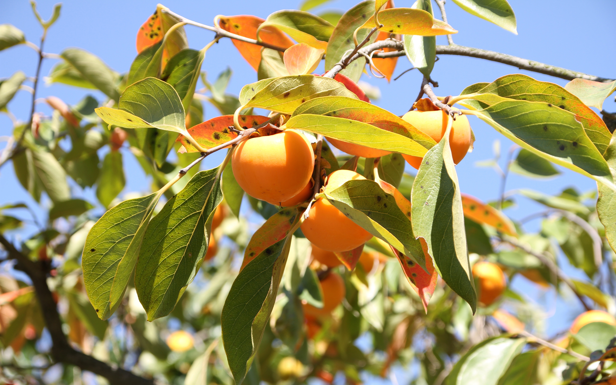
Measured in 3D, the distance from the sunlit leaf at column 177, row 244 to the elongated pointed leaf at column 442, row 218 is 22.4 centimeters.
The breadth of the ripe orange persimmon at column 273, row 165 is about 6.7 centimeters.
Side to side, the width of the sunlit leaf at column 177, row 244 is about 5.4 centimeters.
